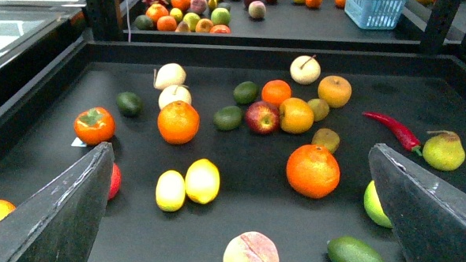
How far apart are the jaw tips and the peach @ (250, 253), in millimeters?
429
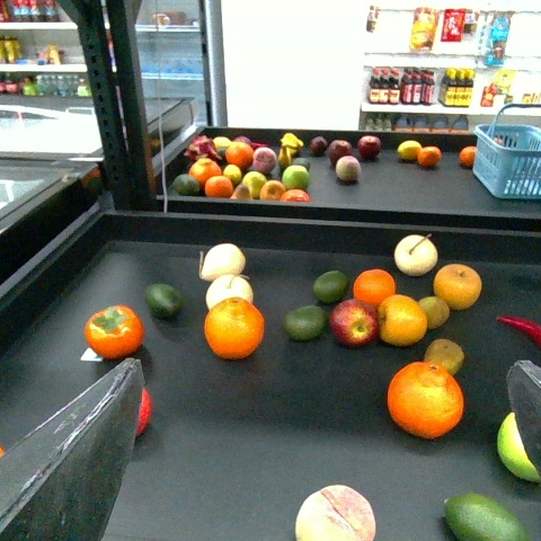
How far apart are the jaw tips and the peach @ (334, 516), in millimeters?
428
